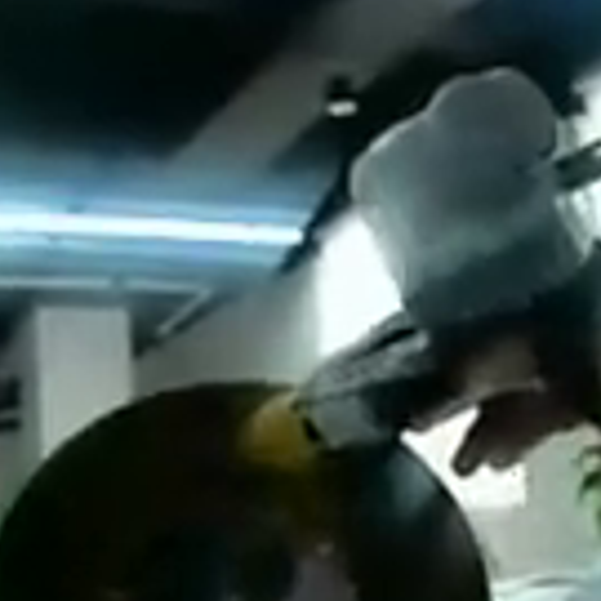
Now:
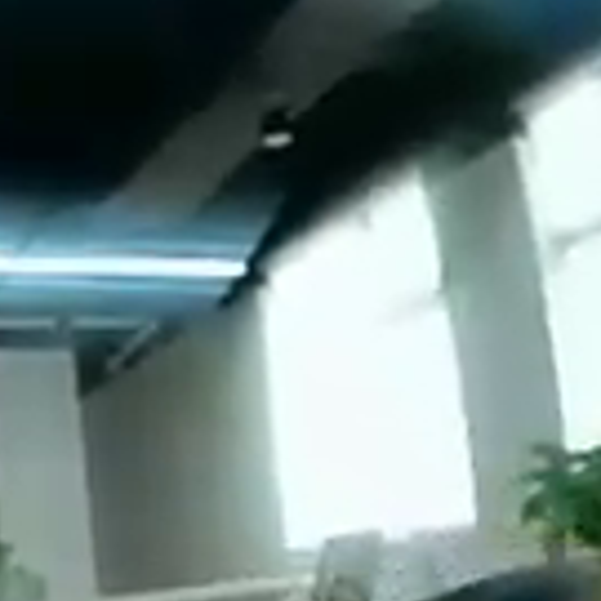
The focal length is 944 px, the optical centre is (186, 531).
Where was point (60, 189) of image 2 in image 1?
[117, 151]
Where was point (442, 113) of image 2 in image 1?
hidden
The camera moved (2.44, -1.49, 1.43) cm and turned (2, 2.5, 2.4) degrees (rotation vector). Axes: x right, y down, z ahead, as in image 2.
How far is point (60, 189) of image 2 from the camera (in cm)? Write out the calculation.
Match in image 1: (117, 151)
Lens distortion: too large to triangulate
Depth ≈ 346.4 cm
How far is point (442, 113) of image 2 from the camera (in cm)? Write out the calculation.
Match in image 1: hidden, so can't triangulate
Depth ≈ 311.9 cm
